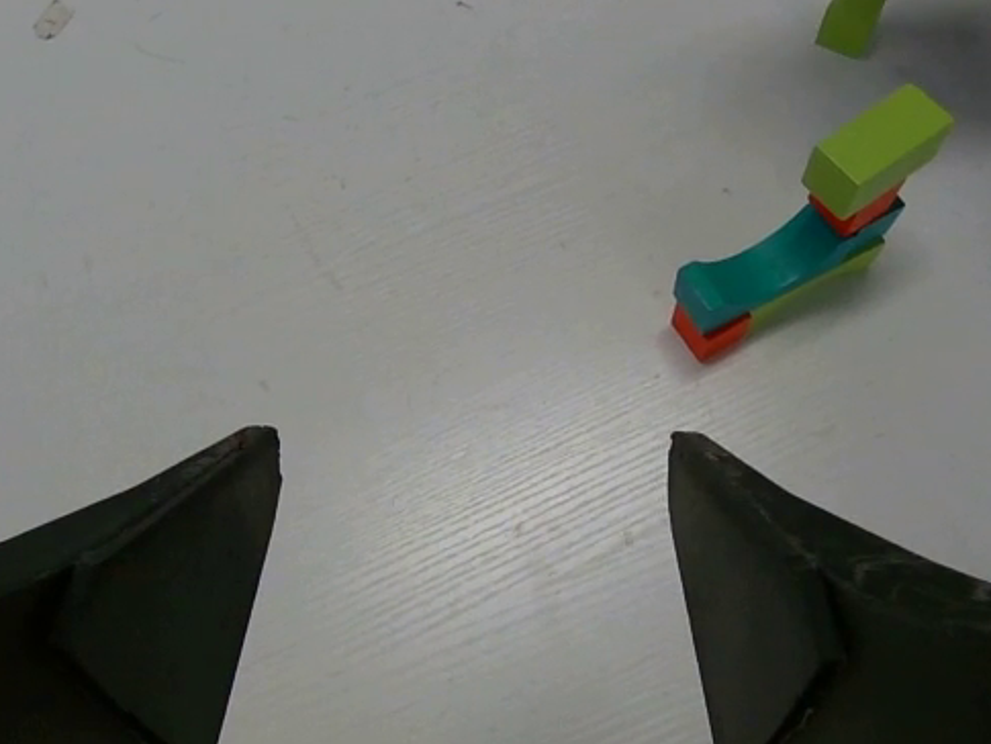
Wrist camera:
Prompt: If the items were listed from top to bottom as they appear in the image, would the red block located at [705, 346] come after the lime green block located at [877, 148]?
Response: yes

Prompt: Would it be wrong to say the long teal block located at [720, 291] is in the left half of the picture?
Response: yes

Prompt: If the photo is flipped horizontally, on which side of the lime green block located at [877, 148] would the long teal block located at [720, 291] appear: right or left?
Response: right

Prompt: After turning the picture upside down, would the red block located at [705, 346] end up nearer the bottom edge than the lime green block located at [877, 148]?
Response: no

Prompt: Seen from the camera, which direction should I sweep my arm to get from the red block located at [705, 346] over to the lime green block located at [877, 148]: right or left?
Response: right

